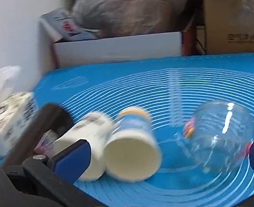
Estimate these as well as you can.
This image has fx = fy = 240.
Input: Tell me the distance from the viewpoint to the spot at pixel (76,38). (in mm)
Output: 625 millimetres.
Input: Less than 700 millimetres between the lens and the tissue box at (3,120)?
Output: Yes.
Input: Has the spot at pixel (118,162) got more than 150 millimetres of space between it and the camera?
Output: Yes.
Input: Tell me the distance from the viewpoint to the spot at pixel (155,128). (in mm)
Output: 369 millimetres.
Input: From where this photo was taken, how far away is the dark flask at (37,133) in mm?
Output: 300 millimetres.
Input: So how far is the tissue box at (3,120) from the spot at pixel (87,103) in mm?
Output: 170 millimetres.
